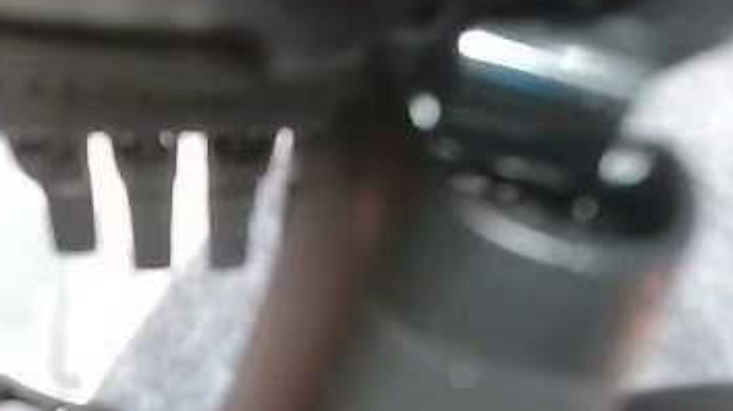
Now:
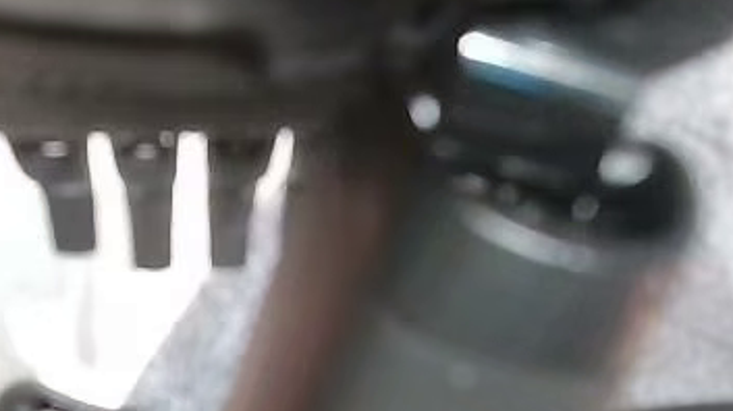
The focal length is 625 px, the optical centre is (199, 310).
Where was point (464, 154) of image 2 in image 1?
on the gripper
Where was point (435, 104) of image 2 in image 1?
on the gripper
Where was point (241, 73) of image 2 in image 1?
on the gripper
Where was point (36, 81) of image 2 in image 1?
on the gripper
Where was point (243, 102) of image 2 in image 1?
on the gripper
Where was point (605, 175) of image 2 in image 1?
on the gripper
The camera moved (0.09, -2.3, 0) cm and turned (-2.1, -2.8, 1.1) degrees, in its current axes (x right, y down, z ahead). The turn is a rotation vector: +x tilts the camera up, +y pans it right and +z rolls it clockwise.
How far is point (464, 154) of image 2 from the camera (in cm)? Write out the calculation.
Same point in image 1: it moves with the camera, so can't triangulate
Estimated depth ≈ 5.3 cm
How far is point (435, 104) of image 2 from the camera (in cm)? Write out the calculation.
Same point in image 1: it moves with the camera, so can't triangulate
Estimated depth ≈ 5.3 cm
